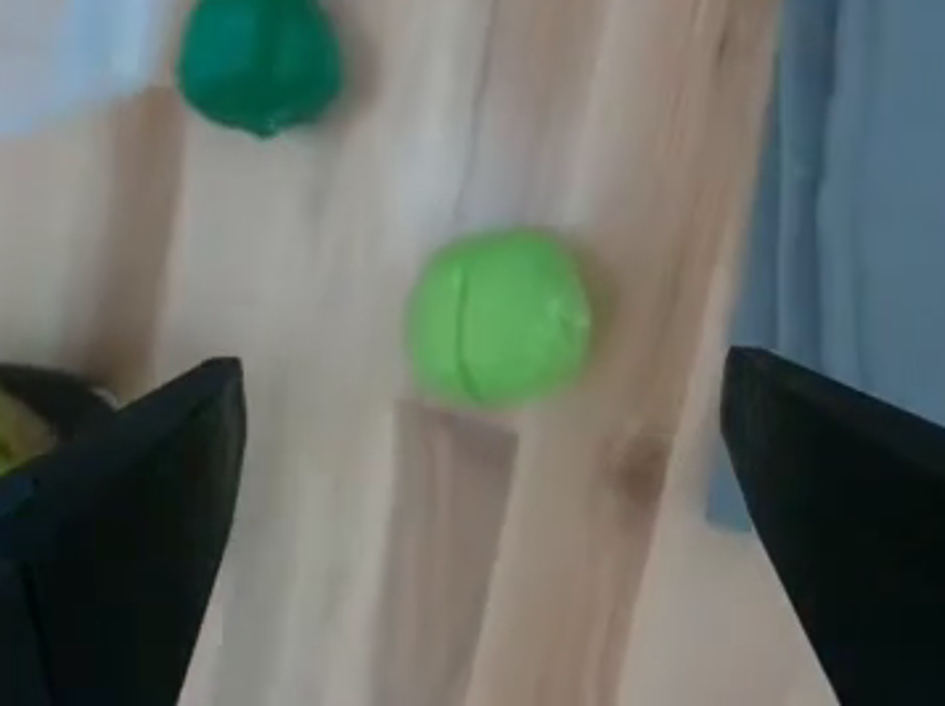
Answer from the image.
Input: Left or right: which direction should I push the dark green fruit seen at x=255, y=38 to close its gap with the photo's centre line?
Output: right
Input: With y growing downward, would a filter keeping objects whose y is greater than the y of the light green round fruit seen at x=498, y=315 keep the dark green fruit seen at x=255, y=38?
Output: no
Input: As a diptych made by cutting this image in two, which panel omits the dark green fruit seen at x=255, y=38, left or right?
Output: right
